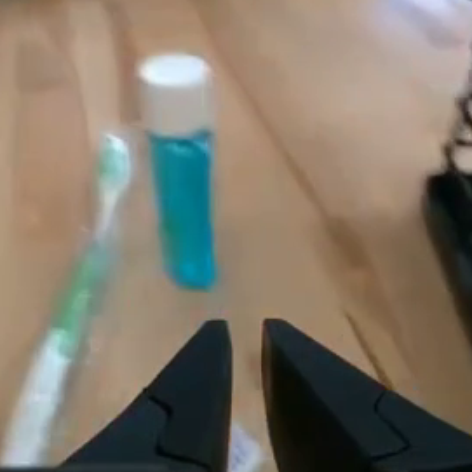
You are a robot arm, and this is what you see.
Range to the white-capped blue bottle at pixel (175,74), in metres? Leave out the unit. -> 0.180
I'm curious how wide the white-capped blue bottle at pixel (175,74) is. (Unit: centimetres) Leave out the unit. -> 2.0
